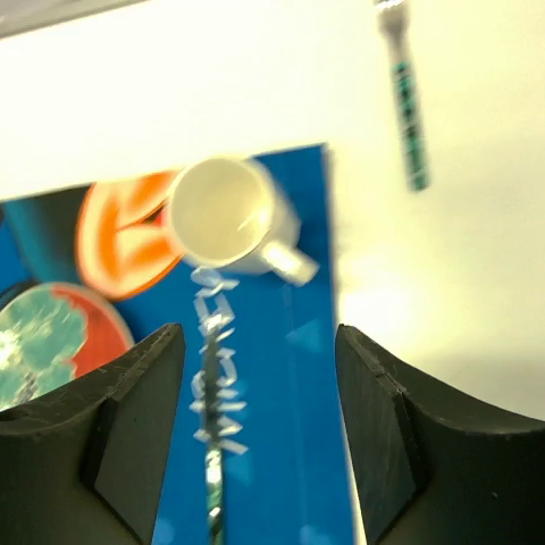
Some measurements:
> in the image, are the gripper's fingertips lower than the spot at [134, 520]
no
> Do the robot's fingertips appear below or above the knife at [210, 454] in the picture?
above
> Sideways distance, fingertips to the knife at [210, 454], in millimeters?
left: 44 mm
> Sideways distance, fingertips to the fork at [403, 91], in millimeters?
right: 128 mm
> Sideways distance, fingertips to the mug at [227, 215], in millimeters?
left: 26 mm
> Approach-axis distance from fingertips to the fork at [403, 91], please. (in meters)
0.299 m
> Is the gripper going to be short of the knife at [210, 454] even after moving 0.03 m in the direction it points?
yes
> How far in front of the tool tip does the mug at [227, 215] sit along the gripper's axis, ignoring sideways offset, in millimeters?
198 mm
